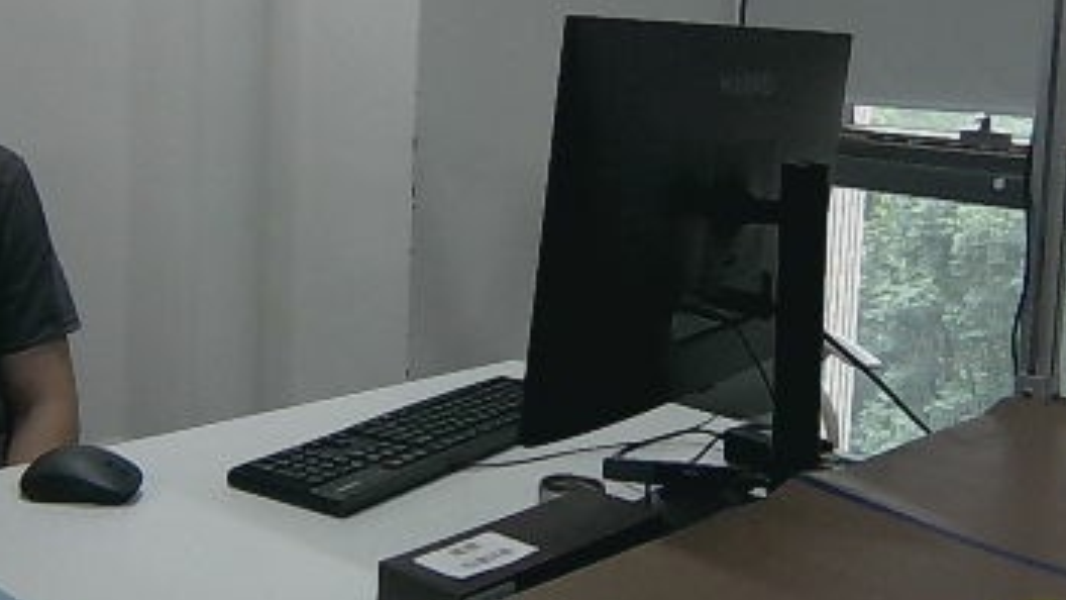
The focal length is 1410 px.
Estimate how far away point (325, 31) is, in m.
2.48
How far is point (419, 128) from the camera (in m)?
2.38
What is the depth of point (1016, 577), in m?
0.90
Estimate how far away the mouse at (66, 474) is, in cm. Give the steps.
Physical size ≈ 10.0 cm
Edge pixels: (22, 474), (140, 474)
Apparent size = 140 − 22 = 118 px
Distance from the camera = focal length × physical size ÷ apparent size = 1410 × 10.0 ÷ 118 = 119.5 cm
